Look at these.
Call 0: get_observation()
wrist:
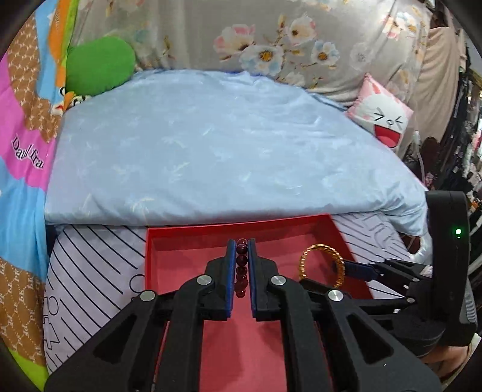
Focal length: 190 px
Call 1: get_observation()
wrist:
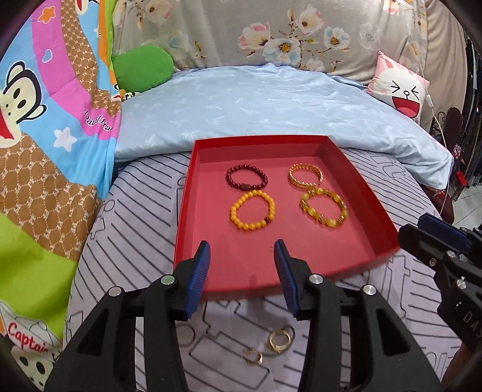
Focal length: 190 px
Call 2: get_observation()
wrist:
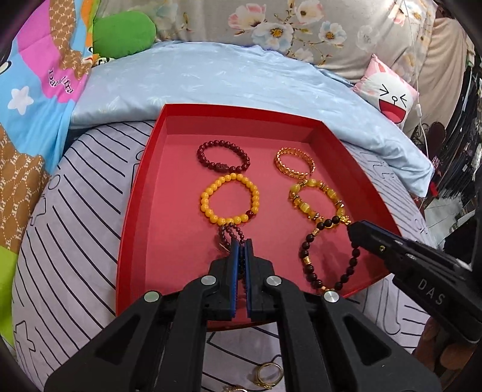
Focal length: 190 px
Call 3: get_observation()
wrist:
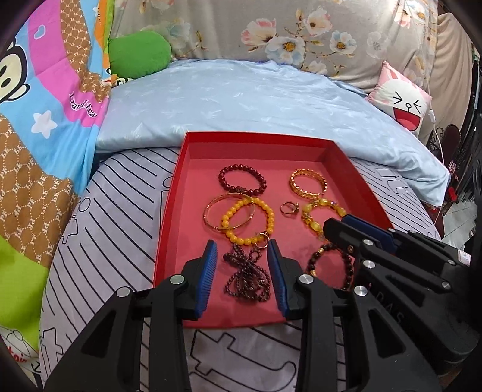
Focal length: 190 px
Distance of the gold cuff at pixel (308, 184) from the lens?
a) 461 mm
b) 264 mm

b

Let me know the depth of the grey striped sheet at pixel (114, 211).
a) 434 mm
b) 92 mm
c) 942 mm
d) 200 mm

d

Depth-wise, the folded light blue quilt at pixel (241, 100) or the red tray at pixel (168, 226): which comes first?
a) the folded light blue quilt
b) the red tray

b

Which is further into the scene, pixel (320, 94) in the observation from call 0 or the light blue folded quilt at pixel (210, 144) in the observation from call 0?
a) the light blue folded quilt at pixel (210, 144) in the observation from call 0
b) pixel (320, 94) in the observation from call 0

b

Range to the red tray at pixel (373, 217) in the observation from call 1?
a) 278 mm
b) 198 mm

b

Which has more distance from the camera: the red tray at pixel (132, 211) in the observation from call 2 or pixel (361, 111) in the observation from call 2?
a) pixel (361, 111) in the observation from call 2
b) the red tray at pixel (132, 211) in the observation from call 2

a

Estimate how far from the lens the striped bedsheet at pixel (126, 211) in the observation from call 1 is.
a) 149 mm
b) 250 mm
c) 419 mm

b

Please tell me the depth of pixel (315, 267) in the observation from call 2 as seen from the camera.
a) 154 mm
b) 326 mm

a

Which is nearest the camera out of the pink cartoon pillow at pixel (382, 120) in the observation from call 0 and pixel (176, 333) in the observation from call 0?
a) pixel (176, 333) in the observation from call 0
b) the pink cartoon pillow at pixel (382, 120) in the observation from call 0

a

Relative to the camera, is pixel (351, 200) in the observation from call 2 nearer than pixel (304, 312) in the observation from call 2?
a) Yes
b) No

b

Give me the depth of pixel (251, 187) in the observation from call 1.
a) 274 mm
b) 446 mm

a

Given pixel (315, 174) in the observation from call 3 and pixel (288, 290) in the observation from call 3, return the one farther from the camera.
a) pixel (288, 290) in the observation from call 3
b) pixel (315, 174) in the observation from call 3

b

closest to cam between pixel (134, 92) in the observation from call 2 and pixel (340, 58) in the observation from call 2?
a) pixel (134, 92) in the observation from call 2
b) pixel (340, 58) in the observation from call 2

a

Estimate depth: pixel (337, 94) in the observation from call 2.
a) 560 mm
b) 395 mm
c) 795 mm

a

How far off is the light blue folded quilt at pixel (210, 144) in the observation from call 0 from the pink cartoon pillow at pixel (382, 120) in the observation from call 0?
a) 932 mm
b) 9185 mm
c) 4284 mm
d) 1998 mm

a

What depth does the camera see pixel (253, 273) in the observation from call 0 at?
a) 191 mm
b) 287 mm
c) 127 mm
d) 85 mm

d

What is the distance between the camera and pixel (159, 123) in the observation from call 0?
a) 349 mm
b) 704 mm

a

